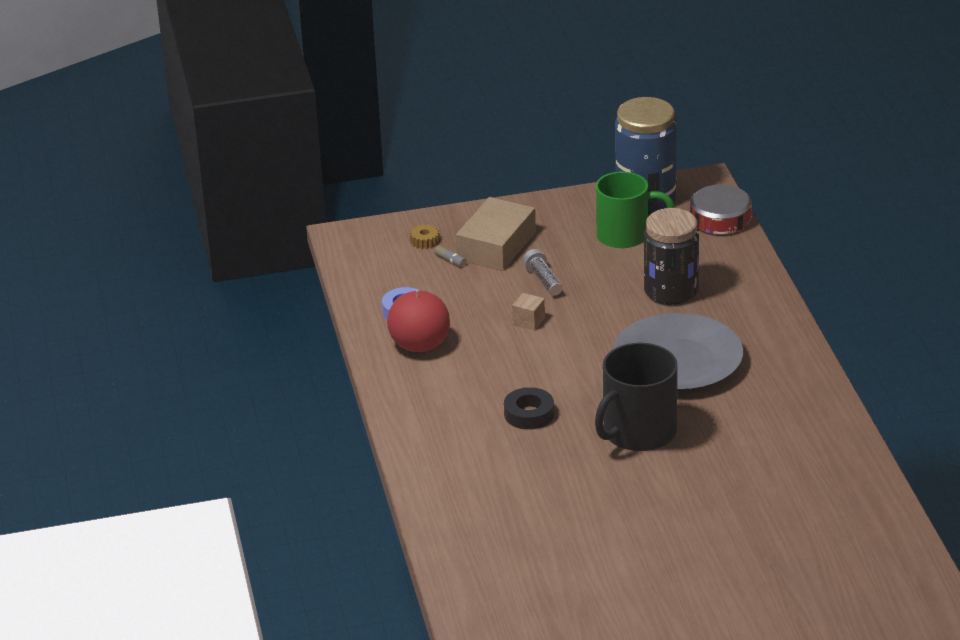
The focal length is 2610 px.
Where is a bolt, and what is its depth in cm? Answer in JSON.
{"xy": [542, 270], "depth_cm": 351.2}
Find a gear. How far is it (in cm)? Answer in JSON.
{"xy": [424, 236], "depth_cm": 360.6}
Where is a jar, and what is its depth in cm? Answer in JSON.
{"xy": [648, 145], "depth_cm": 359.0}
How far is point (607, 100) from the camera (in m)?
5.70
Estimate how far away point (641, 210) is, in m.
3.57
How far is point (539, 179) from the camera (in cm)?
544.9
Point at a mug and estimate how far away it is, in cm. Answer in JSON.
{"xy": [638, 397], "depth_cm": 317.4}
